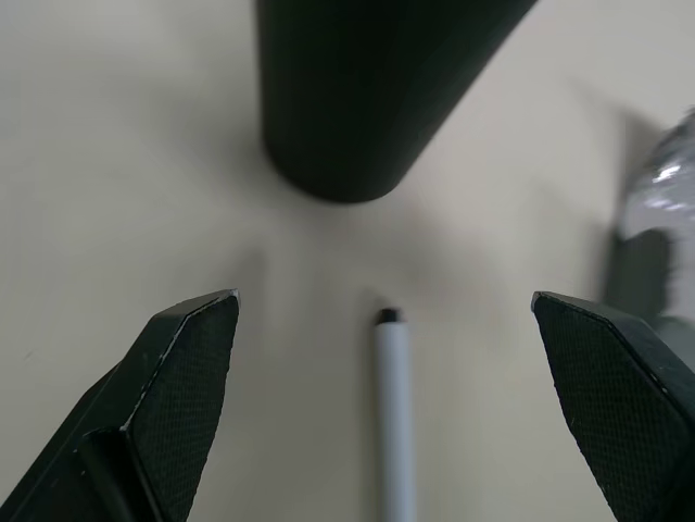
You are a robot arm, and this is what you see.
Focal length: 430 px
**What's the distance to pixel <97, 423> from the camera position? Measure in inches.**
2.2 inches, roughly.

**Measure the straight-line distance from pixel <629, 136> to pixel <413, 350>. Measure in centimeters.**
Best guess: 17.6 centimeters.

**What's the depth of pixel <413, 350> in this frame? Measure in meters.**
It's roughly 0.152 meters from the lens.

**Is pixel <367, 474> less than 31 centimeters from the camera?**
Yes

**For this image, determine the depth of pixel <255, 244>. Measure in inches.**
About 6.2 inches.

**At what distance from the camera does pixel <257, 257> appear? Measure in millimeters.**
The depth is 155 millimeters.

